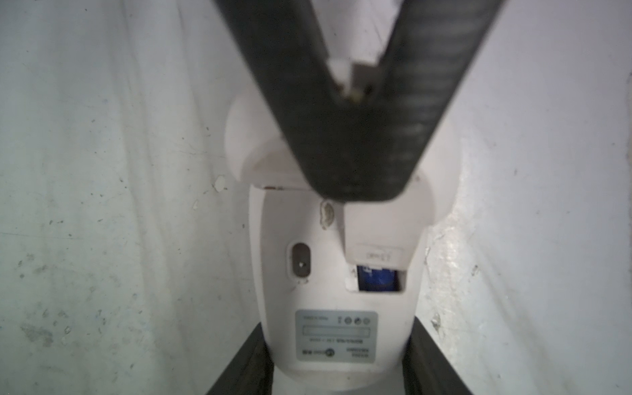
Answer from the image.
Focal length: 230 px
Relative to the camera, the point at 185,255 sits at a depth of 10.6 cm.
In the comparison between the point at 470,138 and the point at 77,38, the closer to the camera is the point at 470,138.
The point at 139,157 appears at a camera distance of 11.3 cm.
The point at 141,323 lies at roughly 10.6 cm from the camera.
Seen from the camera, the point at 187,84 lies at a depth of 11.4 cm.
Seen from the camera, the point at 165,199 lies at a depth of 11.0 cm.
